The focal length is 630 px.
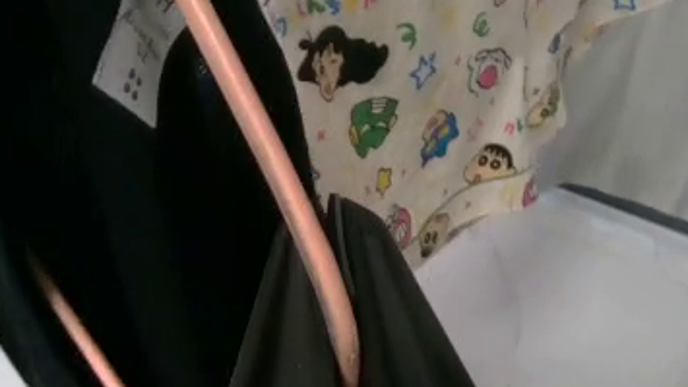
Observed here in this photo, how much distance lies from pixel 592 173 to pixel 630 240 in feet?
0.527

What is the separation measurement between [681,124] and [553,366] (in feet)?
1.666

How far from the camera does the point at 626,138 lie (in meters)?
1.320

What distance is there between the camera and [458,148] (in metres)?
0.567

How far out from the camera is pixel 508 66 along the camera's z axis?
0.542 metres

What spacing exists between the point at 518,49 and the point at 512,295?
82.3 centimetres

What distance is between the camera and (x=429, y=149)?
54.3 centimetres

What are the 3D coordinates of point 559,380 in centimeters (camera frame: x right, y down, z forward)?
(37.9, 33.5, 114.5)

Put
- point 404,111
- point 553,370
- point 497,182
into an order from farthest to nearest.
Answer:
point 553,370 > point 497,182 > point 404,111

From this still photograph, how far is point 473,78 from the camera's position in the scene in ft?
1.727

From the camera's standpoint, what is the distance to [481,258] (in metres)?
1.338

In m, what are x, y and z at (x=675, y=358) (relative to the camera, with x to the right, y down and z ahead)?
(0.585, 0.297, 1.164)

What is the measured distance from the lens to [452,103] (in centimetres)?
52.8

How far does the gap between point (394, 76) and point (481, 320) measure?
0.865m

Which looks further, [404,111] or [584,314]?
[584,314]

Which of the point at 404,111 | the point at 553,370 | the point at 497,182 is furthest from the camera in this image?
the point at 553,370

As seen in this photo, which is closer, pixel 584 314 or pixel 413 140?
pixel 413 140

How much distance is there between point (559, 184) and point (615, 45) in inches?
12.84

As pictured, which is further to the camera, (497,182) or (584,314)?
(584,314)

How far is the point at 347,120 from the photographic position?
18.55 inches

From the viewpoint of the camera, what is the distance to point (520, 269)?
1.311m

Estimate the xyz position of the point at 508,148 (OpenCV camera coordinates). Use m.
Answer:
(0.145, -0.040, 0.587)

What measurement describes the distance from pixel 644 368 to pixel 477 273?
339 millimetres
